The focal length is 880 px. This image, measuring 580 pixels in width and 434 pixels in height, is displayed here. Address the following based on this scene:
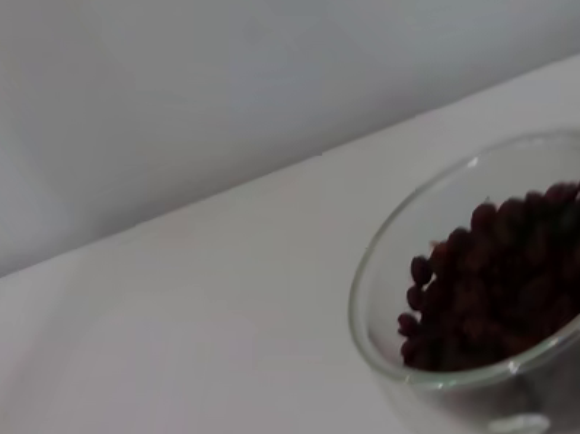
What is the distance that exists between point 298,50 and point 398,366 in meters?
0.263

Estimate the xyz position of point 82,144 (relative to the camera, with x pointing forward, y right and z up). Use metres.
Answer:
(0.559, -0.133, 0.046)

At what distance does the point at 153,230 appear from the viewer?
57.5 centimetres

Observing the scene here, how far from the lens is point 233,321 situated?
17.20 inches

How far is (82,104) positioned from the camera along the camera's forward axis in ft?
1.741

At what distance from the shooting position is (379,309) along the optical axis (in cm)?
26.1

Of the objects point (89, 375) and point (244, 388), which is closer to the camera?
point (244, 388)

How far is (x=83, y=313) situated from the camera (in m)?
0.555

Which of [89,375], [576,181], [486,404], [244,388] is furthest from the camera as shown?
[89,375]

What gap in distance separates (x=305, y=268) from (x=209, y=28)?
5.47 inches

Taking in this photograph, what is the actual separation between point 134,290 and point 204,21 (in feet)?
0.556

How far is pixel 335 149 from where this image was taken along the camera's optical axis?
493 mm

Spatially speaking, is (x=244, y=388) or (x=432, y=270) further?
(x=244, y=388)

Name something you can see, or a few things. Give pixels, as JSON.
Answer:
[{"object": "glass", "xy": [519, 312]}]

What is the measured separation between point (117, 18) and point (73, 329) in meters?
0.199

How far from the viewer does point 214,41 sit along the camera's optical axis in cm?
47.1

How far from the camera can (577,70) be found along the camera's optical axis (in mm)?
399

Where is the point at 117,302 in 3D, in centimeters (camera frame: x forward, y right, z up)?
(53.5, -10.6, -5.2)
